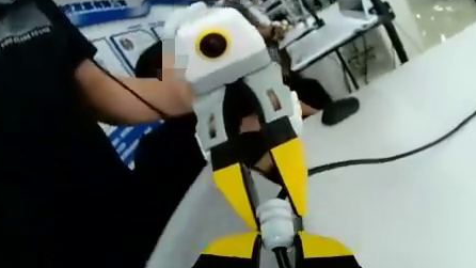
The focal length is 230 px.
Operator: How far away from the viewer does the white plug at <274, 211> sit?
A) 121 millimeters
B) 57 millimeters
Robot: A)
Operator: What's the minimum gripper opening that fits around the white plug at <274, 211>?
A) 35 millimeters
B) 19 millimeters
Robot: B)
